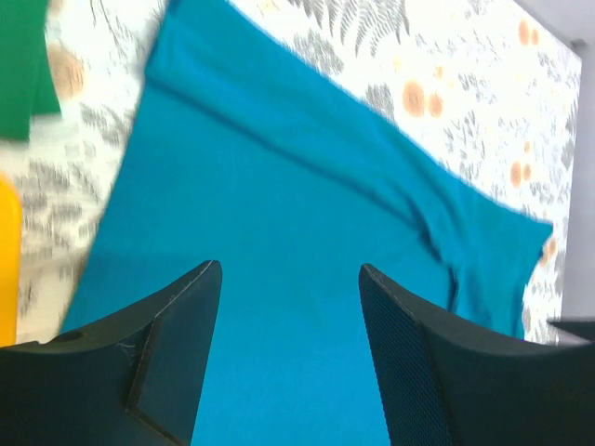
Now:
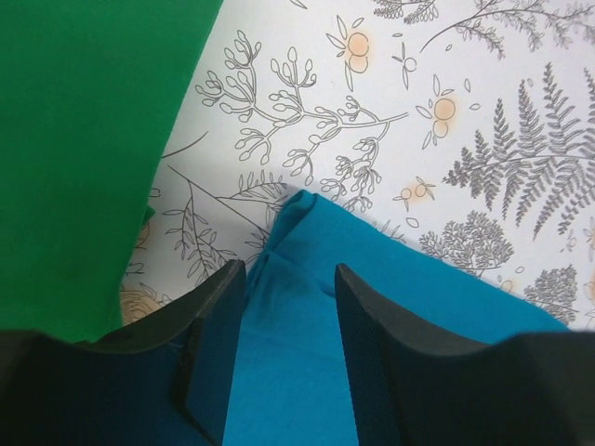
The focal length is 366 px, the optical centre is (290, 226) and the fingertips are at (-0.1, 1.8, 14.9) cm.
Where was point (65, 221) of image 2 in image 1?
out of view
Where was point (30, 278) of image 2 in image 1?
out of view
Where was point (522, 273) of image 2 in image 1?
[355, 83]
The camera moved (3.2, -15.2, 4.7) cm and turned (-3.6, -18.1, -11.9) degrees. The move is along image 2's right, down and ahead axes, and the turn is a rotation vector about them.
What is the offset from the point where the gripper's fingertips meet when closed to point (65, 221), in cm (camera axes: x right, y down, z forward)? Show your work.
Same point in image 1: out of view, so can't triangulate
Estimated depth ≈ 13.1 cm
Right of the camera = (x - centre x) · depth / focal length = (65 - 290) · 13.1 / 366 = -8.1 cm
Down from the camera = (y - centre y) · depth / focal length = (221 - 226) · 13.1 / 366 = -0.2 cm
From the fingertips = (right, down, depth) - fingertips = (-8.1, -0.2, 13.1) - (-0.1, 1.8, 14.9) = (-8.0, -2.0, -1.8) cm
Is that point where the fingertips would close? no
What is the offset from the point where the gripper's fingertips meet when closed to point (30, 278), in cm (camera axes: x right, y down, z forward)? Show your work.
Same point in image 1: out of view, so can't triangulate
Estimated depth ≈ 13.1 cm
Right of the camera ≈ -9.5 cm
Down from the camera ≈ 1.9 cm
From the fingertips = (right, down, depth) - fingertips = (-9.5, 1.9, 13.1) - (-0.1, 1.8, 14.9) = (-9.4, 0.1, -1.8) cm
Is that point where the fingertips would close? no
